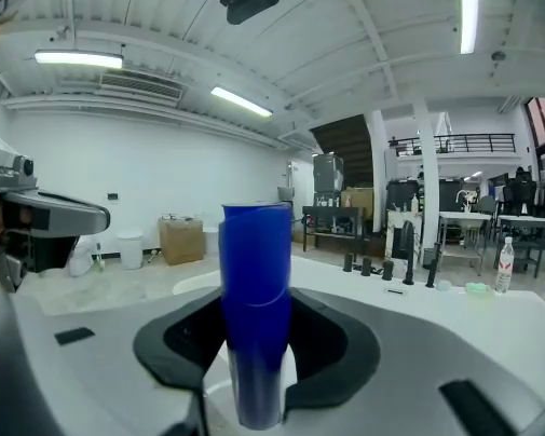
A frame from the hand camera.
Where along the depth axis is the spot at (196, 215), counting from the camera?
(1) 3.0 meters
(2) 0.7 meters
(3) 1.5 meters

1

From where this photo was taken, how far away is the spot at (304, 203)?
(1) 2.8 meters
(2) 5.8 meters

2

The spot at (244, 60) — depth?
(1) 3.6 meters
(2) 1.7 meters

2

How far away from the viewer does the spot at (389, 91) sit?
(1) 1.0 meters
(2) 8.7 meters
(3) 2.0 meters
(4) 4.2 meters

3

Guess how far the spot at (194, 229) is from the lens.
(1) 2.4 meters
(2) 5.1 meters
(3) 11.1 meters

1

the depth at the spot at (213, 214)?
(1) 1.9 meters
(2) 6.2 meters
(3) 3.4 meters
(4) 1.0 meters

3

